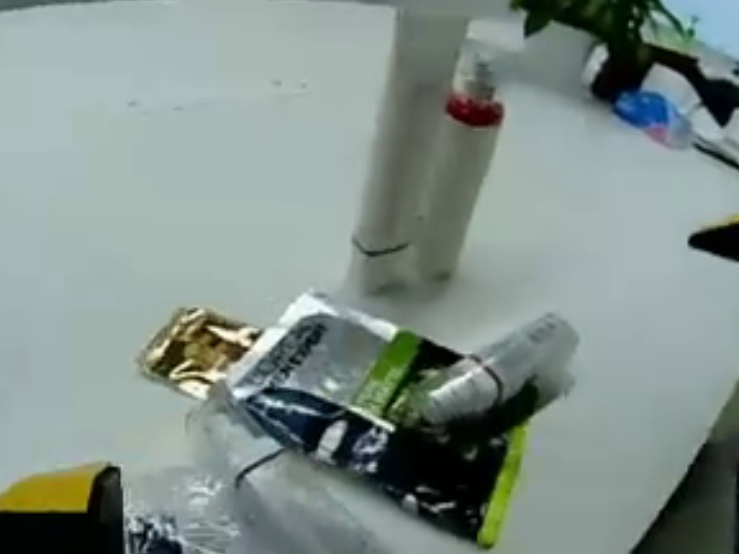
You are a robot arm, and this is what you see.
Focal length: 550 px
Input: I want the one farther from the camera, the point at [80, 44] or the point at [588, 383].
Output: The point at [80, 44] lies farther out.
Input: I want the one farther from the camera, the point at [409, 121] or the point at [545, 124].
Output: The point at [545, 124] lies farther out.
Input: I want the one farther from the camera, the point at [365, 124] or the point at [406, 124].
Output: The point at [365, 124] lies farther out.
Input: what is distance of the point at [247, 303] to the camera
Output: About 0.333 metres from the camera.
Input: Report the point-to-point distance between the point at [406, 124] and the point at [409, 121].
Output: 0.002 metres or so.
